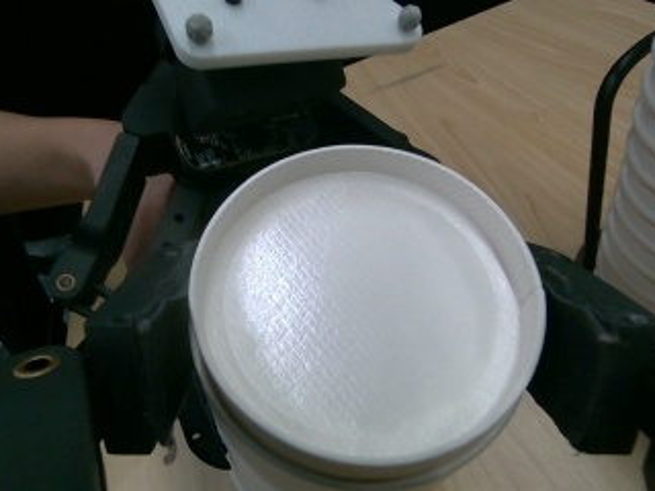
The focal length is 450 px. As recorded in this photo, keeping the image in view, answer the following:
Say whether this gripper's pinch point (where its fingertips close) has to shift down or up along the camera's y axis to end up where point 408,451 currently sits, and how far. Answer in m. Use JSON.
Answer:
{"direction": "down", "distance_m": 0.025}

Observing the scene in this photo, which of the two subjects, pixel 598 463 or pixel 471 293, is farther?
pixel 598 463

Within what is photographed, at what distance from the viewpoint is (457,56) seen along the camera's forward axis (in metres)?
0.463

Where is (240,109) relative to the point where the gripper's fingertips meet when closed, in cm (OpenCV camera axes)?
(-2.9, -4.3, 0.6)

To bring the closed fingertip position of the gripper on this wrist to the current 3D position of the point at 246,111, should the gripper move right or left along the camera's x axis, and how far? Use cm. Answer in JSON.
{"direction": "left", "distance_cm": 2.8}

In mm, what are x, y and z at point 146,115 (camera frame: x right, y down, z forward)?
(-57, -41, 139)

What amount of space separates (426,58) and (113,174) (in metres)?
0.425

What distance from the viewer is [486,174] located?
33.7cm

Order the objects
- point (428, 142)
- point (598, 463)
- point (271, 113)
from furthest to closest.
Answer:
point (428, 142) → point (598, 463) → point (271, 113)

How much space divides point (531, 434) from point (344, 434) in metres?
0.182

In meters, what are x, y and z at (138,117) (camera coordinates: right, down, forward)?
(-0.060, -0.040, 0.138)

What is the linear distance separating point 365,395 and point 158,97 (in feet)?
0.382

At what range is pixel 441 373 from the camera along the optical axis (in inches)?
2.94

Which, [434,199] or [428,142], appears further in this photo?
[428,142]

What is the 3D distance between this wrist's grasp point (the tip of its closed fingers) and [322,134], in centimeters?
7.2

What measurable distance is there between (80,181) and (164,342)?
0.664ft

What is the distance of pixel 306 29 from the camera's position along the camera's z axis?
0.100m

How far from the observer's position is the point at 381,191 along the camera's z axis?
0.090m

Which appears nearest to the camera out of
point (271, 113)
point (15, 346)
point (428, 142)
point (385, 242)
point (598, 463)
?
point (385, 242)

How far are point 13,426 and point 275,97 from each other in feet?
0.310

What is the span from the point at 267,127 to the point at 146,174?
44mm

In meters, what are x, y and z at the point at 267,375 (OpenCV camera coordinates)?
(-0.010, 0.021, 0.073)

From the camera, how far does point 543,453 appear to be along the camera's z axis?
20.7cm

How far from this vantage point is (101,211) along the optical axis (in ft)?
0.413

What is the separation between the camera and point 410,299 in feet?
0.264

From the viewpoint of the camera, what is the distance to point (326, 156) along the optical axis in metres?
0.088
